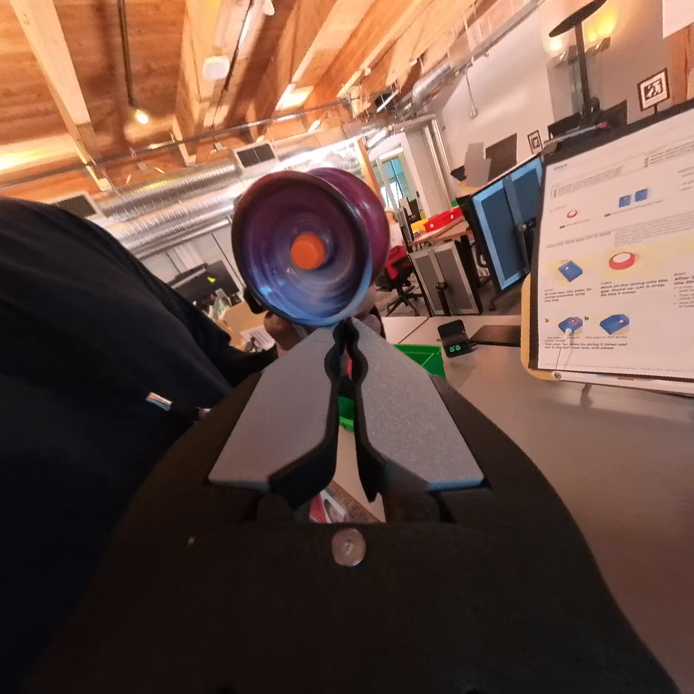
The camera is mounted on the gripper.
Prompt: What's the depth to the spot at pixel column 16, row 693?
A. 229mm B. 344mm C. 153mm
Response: C.

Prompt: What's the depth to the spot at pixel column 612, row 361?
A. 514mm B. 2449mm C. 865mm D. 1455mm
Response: A.

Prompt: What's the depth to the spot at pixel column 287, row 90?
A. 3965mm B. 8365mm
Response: A.

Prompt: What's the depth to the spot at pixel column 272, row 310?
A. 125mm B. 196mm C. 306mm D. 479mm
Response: A.

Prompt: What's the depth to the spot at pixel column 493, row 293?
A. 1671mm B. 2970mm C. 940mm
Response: B.

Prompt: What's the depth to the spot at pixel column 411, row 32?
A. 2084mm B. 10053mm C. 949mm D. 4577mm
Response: D.

